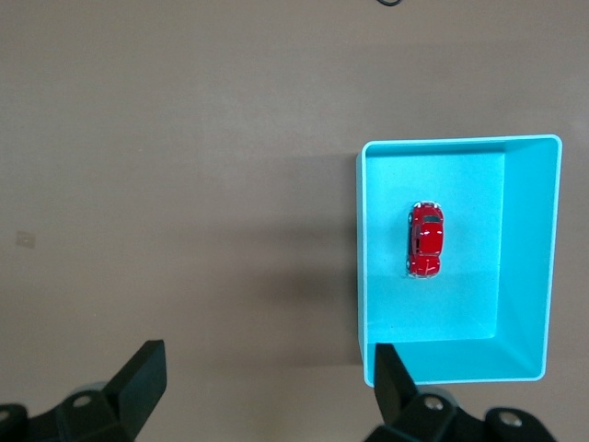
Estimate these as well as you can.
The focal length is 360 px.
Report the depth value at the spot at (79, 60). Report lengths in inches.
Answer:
20.1 inches.
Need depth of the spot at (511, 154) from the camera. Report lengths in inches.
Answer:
20.1 inches.
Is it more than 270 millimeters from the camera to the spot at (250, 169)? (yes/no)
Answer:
Yes.
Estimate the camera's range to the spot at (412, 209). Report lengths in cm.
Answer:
53.1 centimeters.
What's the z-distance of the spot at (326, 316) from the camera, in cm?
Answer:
56.4 centimeters.
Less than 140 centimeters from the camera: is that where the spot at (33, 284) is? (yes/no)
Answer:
Yes.
